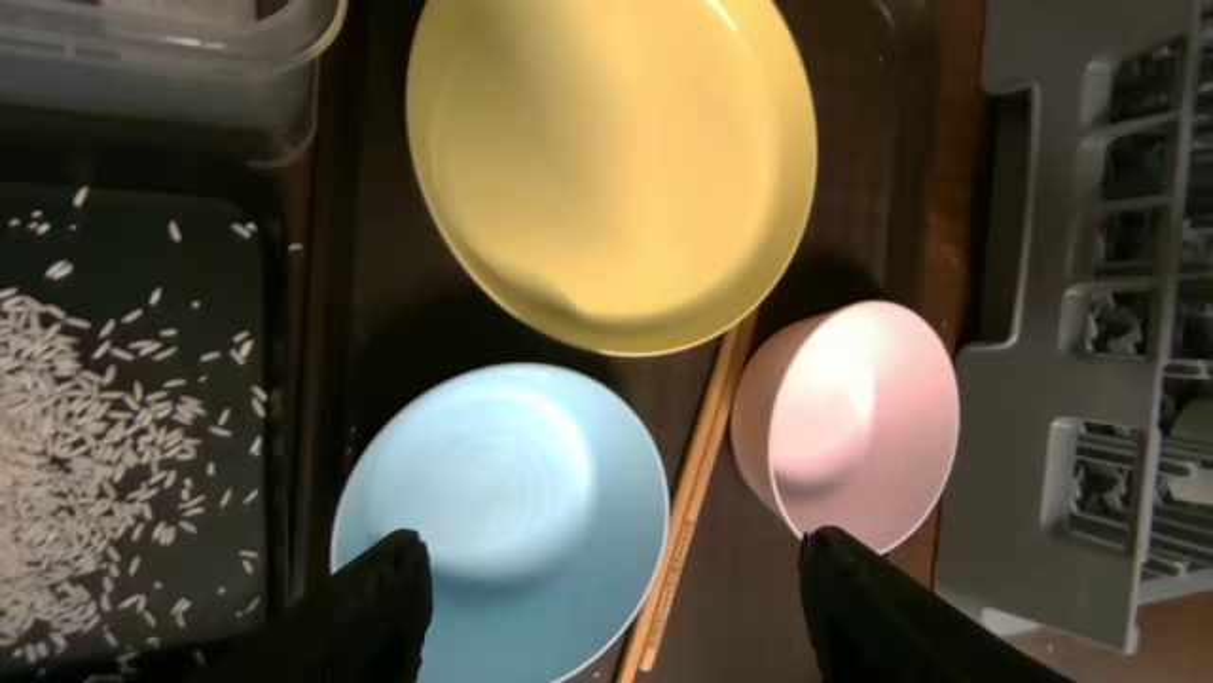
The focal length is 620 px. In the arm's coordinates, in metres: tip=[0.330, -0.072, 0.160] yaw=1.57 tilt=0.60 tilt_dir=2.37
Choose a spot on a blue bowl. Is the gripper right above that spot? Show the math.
Blue bowl: at (497, 522)
Where the gripper would land: (432, 413)
Error right in the picture ≈ 0.027 m
Error up in the picture ≈ -0.048 m
Picture right, in the arm's axes = (cos(yaw), sin(yaw)) = (cos(1.57), sin(1.57)) = (0.001, 1.000)
Picture up, in the arm's axes = (-sin(yaw), cos(yaw)) = (-1.000, 0.001)
Move = error right × picture right + error up × picture up = 0.027 × (0.001, 1.000) + (-0.048) × (-1.000, 0.001) = (0.048, 0.027) m
Goal = tip + move = (0.330, -0.072) + (0.048, 0.027) = (0.378, -0.045) m
Distance to move = √(0.048² + 0.027²) = 0.055 m
Lined up (within 0.02 m)? 0.055 ≥ 0.02, so no
